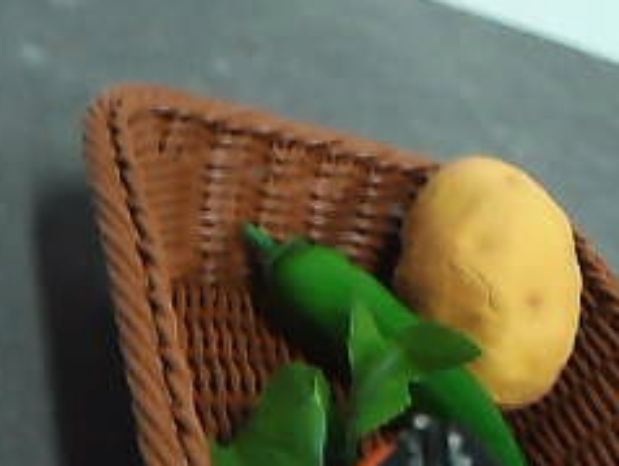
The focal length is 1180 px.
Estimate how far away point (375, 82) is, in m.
0.662
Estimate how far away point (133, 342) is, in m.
0.282
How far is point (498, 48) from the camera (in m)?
0.815
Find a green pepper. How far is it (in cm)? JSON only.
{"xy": [310, 282], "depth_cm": 38.2}
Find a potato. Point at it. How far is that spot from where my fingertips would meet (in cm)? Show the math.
Where the fingertips would meet: pixel (437, 464), depth: about 13.3 cm
Potato: pixel (490, 269), depth: about 38.5 cm
Ahead = object depth - fingertip depth = 38.5 - 13.3 = 25.2 cm
Right of the fingertips: about 1.7 cm
Down from the fingertips: about -1.2 cm
Total distance = sqrt(ahead^2 + right^2 + down^2) = sqrt(25.2^2 + 1.7^2 + (-1.2)^2) = 25.3 cm
